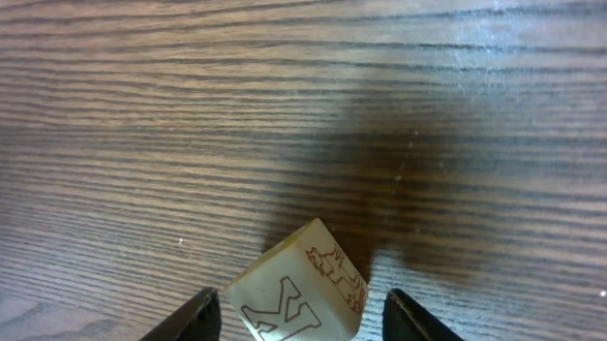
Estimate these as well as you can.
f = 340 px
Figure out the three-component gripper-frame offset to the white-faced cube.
0.0 inches left / 0.2 inches up / 0.0 inches back
